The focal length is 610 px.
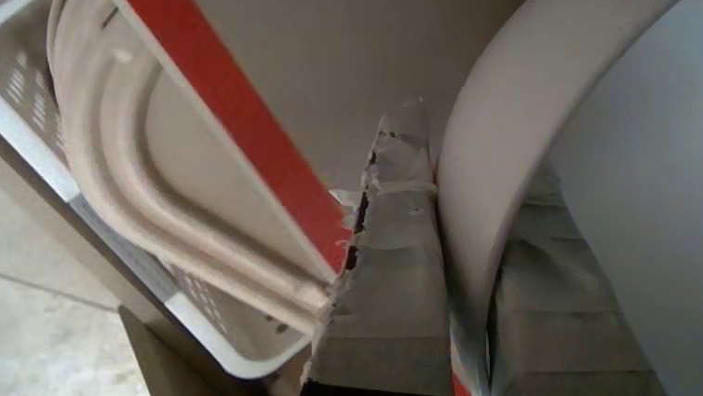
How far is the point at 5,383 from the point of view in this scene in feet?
1.891

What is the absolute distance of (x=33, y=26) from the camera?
27.6 cm

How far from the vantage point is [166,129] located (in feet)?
0.633

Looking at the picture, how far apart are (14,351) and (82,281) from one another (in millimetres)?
82

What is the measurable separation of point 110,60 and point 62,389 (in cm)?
51.4

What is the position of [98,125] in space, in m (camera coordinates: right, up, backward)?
(-0.079, 0.023, -0.194)

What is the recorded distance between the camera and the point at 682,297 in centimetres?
17.4

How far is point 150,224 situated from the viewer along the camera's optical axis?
0.208 meters

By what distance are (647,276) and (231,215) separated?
136 millimetres

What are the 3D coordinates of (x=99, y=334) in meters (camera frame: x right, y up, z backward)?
(-0.240, -0.130, -0.605)

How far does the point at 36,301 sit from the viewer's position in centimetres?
56.8

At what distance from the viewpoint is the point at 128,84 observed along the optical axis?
0.608ft

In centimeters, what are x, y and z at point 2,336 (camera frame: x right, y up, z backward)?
(-30.7, -12.2, -56.4)

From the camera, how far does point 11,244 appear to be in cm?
54.3

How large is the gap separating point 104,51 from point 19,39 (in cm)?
11.4

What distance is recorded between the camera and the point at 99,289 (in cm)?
59.3
